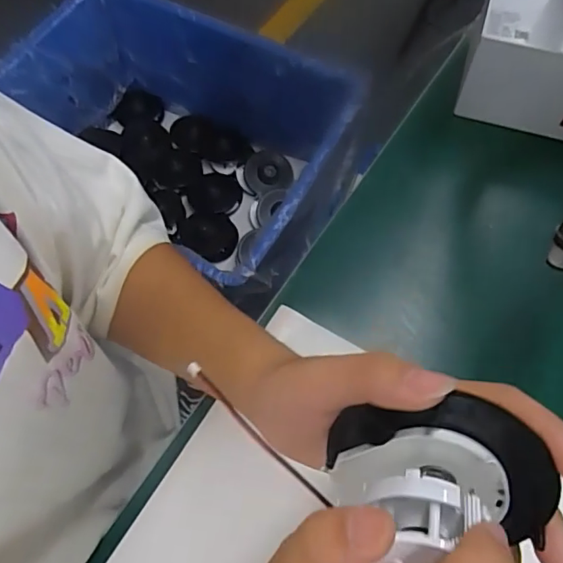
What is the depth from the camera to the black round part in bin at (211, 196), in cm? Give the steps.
Edges: (185, 193), (243, 193)
Physical size across the view: about 11.1 cm
Size in the image = 243 - 185 = 58 px
Focal length: about 520 px
Distance = focal length * physical size / size in the image = 520 * 11.1 / 58 = 99.5 cm
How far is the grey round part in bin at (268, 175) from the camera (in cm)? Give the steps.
Edges: (242, 172), (293, 172)
Physical size across the view: about 10.0 cm
Size in the image = 293 - 242 = 51 px
Distance = focal length * physical size / size in the image = 520 * 10.0 / 51 = 102.0 cm
